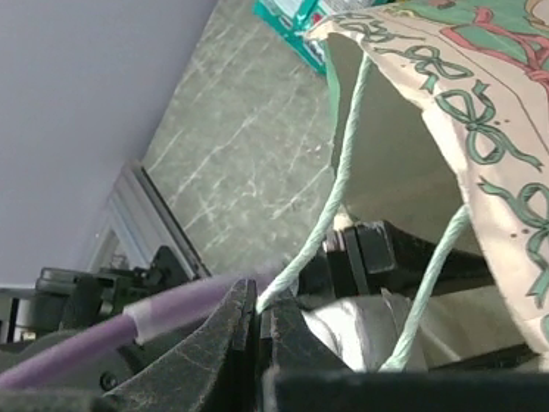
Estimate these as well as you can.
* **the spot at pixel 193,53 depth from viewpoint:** 82.7 centimeters.
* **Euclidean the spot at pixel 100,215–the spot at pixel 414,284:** 77.9 centimeters.
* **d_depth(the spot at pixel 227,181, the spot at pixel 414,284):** 46.7 centimeters.
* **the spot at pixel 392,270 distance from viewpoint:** 23.0 centimeters.
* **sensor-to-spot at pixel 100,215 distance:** 94.6 centimeters.
